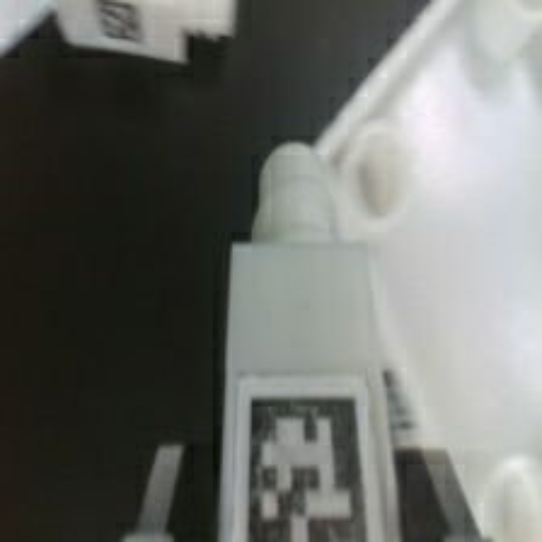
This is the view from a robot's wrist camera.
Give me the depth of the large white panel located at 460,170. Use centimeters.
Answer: About 22.5 cm.
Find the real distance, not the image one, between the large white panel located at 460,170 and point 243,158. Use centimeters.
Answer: My estimate is 12.8 cm.
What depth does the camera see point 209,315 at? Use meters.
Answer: It's roughly 0.205 m from the lens.
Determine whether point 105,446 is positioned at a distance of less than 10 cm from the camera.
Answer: Nope.
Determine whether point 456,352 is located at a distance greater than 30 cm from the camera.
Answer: Nope.
